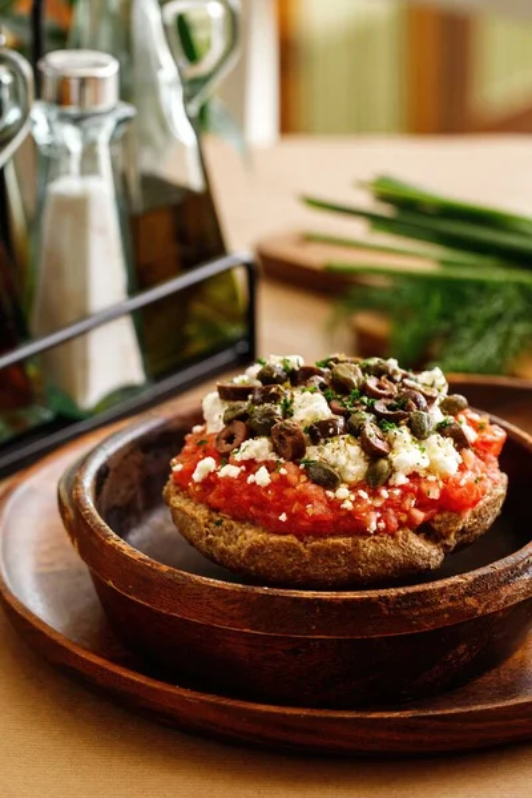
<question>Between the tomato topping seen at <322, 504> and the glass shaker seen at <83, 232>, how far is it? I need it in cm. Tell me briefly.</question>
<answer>Approximately 21.4 centimetres.</answer>
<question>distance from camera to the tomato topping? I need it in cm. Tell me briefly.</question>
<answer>Roughly 56.7 centimetres from the viewpoint.</answer>
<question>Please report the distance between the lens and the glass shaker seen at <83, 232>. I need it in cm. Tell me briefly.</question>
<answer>74.2 centimetres, roughly.</answer>
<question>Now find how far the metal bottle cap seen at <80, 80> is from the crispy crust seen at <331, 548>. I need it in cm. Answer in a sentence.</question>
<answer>It's about 23.7 centimetres.</answer>
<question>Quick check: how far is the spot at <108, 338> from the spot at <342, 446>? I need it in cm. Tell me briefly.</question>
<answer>roughly 20.1 centimetres</answer>
